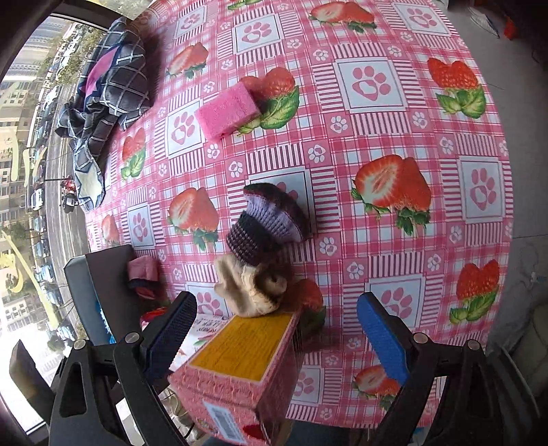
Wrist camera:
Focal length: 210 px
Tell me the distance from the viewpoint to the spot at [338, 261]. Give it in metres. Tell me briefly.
0.213 m from the camera.
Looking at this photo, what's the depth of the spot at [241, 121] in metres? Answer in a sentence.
The spot at [241, 121] sits about 0.202 m away.
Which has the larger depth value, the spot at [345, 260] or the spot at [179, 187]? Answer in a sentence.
The spot at [179, 187] is more distant.
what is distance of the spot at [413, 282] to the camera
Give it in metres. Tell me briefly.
Roughly 0.191 m from the viewpoint.
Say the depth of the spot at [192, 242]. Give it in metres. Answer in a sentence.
I'd say 0.262 m.
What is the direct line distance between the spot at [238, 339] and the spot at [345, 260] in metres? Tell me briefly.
Approximately 0.133 m.
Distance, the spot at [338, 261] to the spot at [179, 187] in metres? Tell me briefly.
About 0.216 m.
